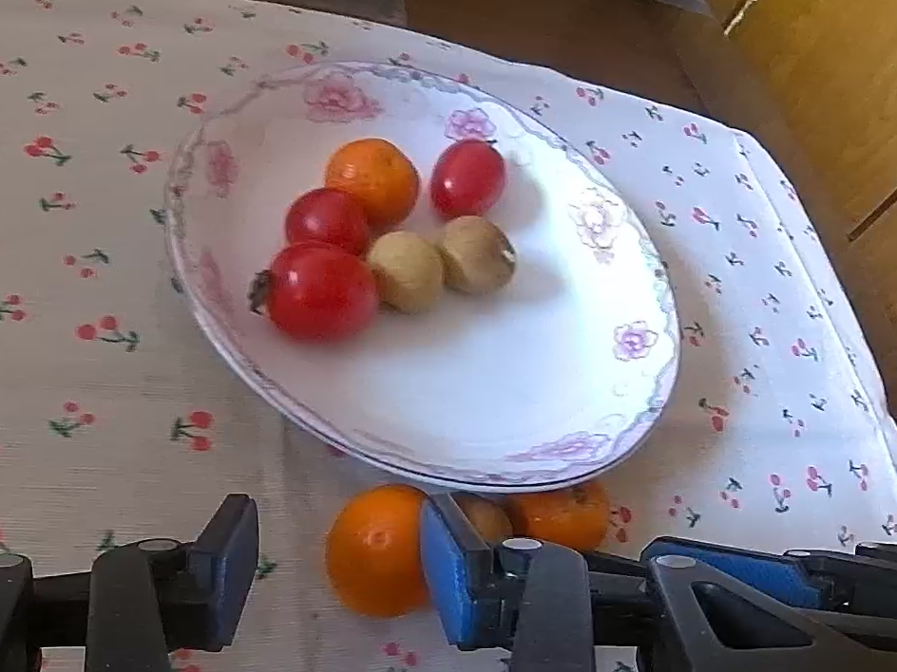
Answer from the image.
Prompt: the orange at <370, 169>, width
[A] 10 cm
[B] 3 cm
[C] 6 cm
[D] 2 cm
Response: B

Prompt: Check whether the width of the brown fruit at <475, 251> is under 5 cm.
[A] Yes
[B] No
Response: A

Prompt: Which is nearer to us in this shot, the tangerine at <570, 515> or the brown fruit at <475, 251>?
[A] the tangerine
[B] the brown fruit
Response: A

